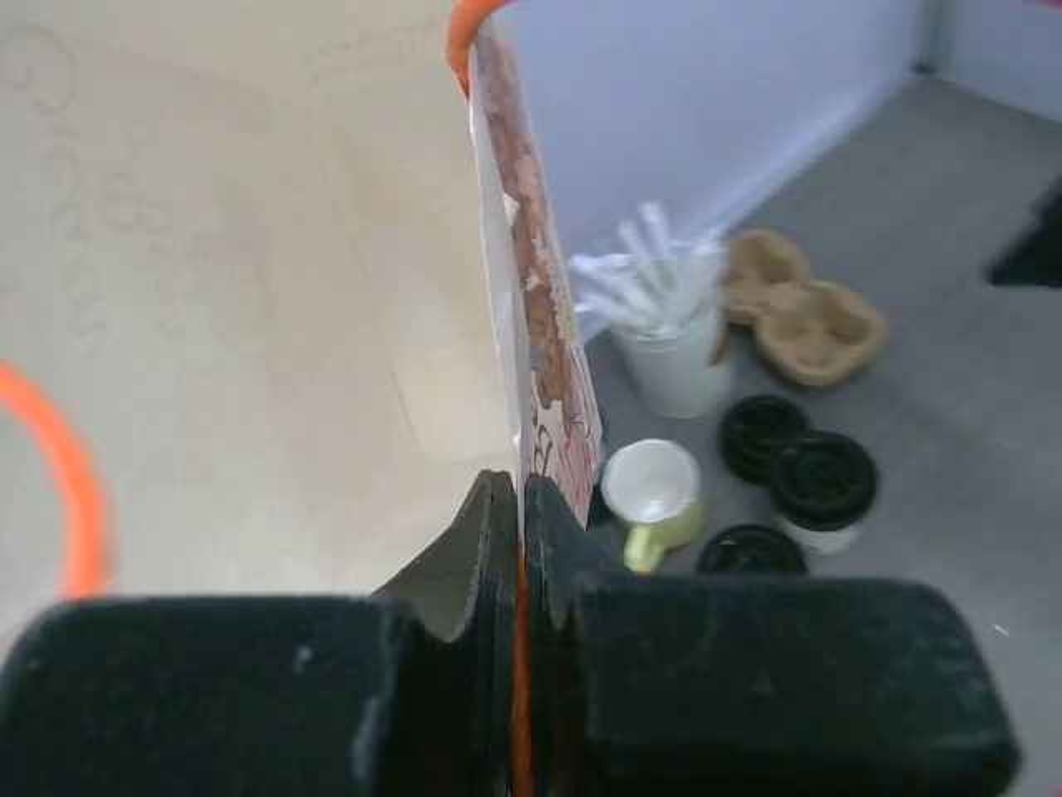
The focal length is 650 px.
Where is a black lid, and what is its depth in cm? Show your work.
Position in the image: (760, 422)
Edges: (729, 466), (783, 399)
Span in the image = sqrt((783 - 729)^2 + (466 - 399)^2) = 86 px
Actual span: about 8.8 cm
Depth = focal length * actual span / span in the image = 650 * 8.8 / 86 = 66.5 cm
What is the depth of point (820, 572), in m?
0.611
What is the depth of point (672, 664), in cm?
3.2
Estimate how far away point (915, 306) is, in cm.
71.2
